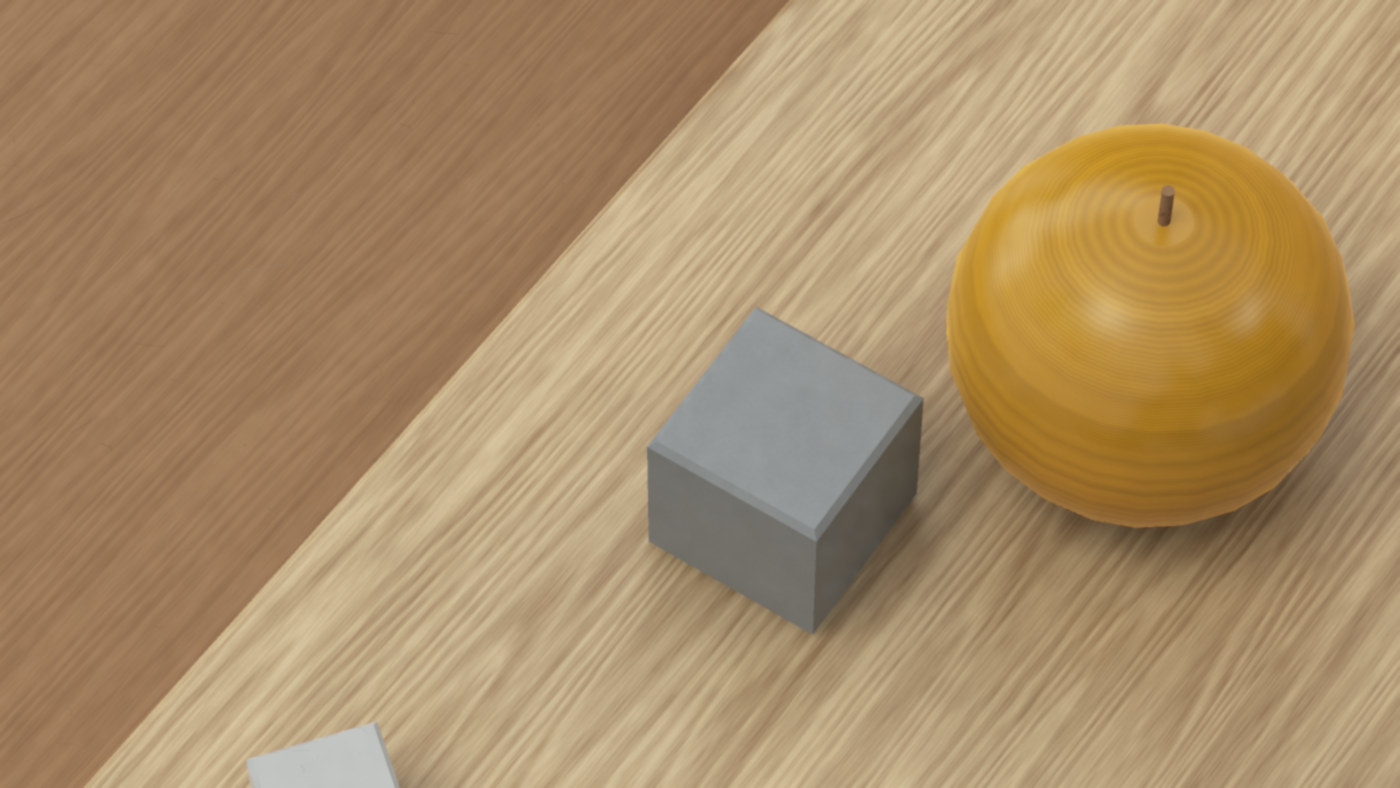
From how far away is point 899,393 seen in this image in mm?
953

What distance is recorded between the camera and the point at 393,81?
6.342 feet

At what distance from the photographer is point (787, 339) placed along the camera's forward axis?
0.959 m

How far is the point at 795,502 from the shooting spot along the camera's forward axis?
0.940 m

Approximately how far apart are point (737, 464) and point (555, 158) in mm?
977

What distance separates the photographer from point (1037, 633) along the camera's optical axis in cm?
96.9

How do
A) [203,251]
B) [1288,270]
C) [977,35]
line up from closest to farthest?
[1288,270] → [977,35] → [203,251]

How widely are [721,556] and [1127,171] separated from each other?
11.0 centimetres

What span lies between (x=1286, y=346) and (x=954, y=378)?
68 mm

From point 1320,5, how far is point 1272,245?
13.0 cm

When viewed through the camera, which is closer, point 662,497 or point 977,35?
point 662,497

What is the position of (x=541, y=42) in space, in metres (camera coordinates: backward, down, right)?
(-1.943, -0.139, -0.063)

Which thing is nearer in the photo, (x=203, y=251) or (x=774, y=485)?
(x=774, y=485)

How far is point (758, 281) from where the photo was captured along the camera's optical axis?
3.324 ft

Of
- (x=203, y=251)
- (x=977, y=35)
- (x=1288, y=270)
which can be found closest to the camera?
(x=1288, y=270)

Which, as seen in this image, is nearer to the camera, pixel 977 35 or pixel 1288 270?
pixel 1288 270

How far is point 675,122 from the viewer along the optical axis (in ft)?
6.307

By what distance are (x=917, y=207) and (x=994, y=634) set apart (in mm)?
103

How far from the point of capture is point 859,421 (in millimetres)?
949

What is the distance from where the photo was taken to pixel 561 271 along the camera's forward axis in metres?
1.014

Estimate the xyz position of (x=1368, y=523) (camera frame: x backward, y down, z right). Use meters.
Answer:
(-0.982, 0.026, 0.134)

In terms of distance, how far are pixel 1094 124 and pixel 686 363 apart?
0.104 m

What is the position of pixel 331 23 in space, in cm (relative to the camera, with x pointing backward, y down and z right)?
(-194.8, -14.7, -14.6)
